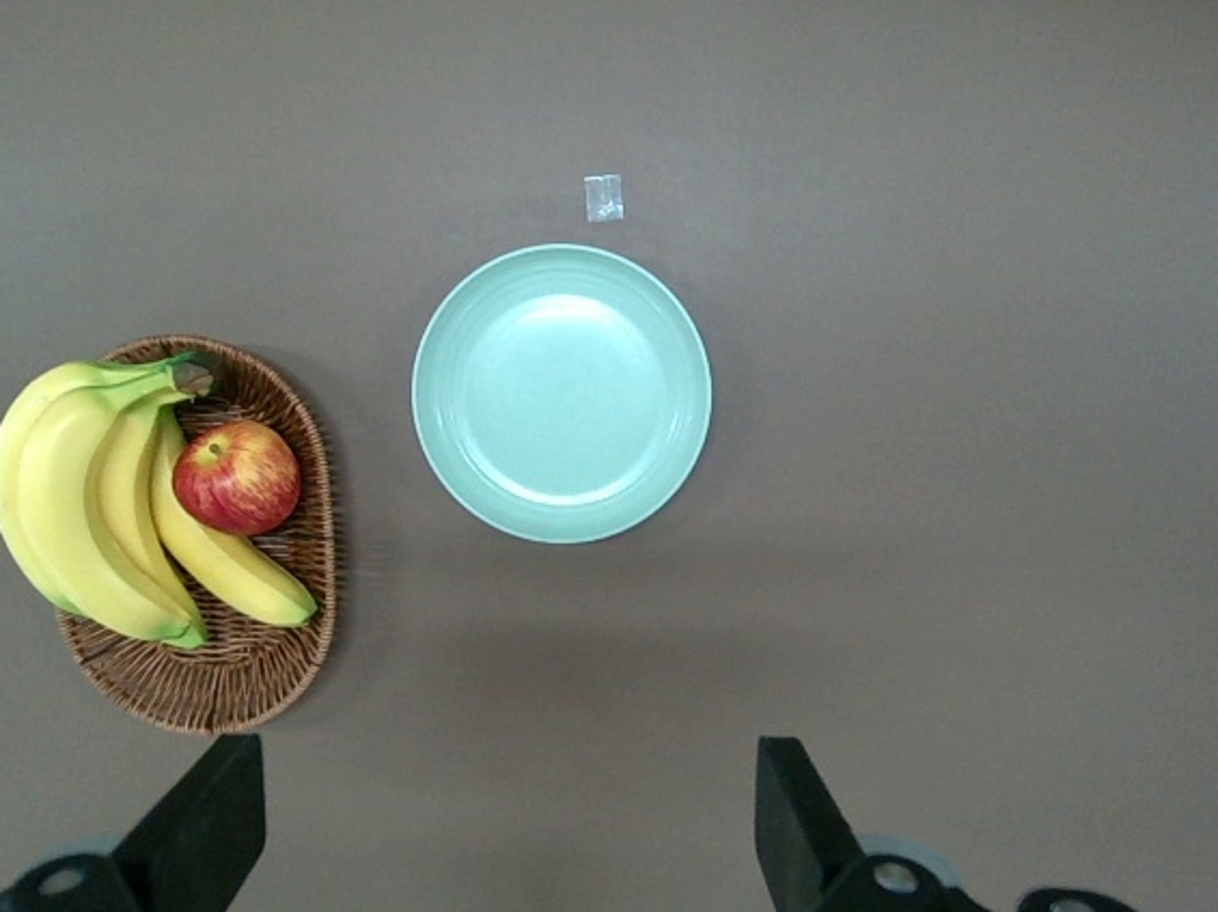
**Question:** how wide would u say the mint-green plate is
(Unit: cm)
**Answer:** 19.6 cm

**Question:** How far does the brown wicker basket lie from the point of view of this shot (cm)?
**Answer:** 59.7 cm

